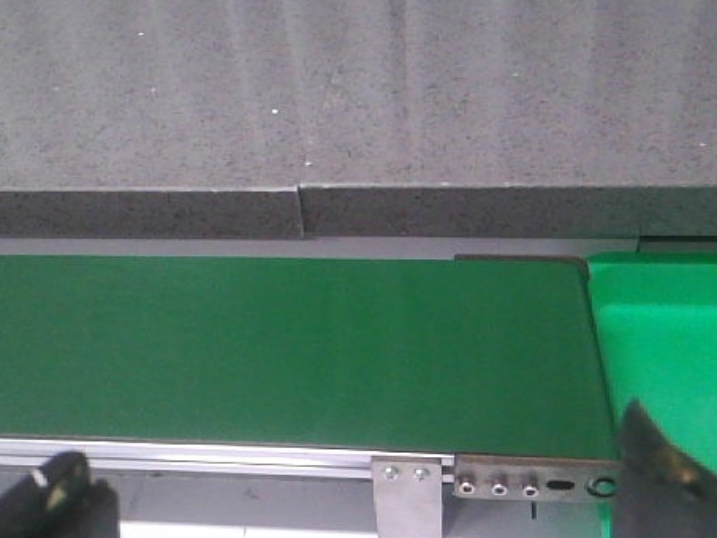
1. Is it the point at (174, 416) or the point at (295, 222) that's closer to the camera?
the point at (174, 416)
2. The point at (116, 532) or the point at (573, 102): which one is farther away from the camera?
the point at (573, 102)
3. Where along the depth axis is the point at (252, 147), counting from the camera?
0.561m
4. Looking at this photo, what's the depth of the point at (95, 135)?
0.592m
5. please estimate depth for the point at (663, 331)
0.520m
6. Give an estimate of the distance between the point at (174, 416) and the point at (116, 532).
0.287m
